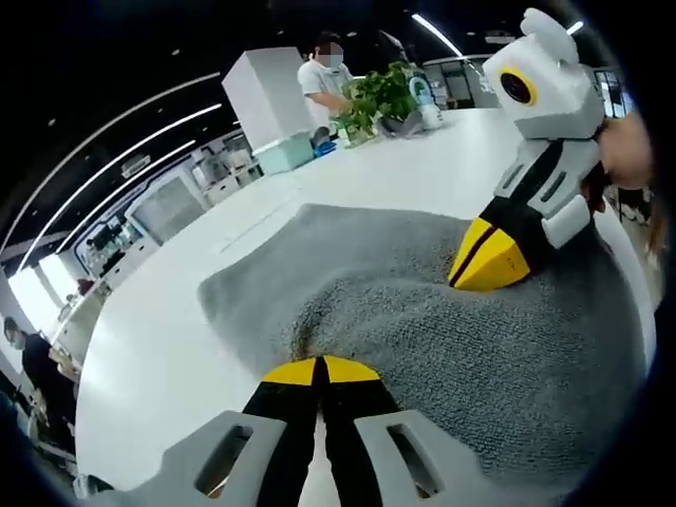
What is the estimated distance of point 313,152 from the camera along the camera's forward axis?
0.863 metres

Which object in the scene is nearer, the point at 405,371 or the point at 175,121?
the point at 405,371

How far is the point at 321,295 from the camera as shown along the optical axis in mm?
147

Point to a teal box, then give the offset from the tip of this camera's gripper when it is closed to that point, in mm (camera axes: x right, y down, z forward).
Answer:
[283,156], offset (-167, -434, 668)

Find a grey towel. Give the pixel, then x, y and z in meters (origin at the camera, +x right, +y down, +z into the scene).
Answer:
[423,338], at (0.048, 0.041, 0.100)

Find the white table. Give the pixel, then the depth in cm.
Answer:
(158, 338), 21.4 cm

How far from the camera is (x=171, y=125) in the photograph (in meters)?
3.353

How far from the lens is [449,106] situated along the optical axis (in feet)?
15.740

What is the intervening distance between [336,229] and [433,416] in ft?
0.578

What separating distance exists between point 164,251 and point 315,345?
756 millimetres

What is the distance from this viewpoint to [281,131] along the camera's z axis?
2.882 metres

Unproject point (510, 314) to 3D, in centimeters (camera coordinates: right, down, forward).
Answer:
(9.6, 3.0, 8.5)

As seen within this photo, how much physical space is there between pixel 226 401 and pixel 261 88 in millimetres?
3607

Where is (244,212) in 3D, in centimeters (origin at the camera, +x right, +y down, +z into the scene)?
(-20.9, -11.0, 53.1)

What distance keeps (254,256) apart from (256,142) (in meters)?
3.893

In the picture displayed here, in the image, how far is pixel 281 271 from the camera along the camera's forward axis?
0.192m

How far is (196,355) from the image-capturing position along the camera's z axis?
0.556 ft

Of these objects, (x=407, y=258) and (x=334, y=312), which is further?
(x=407, y=258)

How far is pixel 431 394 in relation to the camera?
79 mm

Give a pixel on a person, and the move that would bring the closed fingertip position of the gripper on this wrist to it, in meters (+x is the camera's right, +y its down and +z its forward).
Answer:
(327,76), offset (0.006, -1.216, 0.982)

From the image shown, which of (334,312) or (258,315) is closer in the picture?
(334,312)

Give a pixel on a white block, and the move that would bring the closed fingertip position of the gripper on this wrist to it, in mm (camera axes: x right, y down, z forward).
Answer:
(264, 97), offset (-921, -2380, 2465)
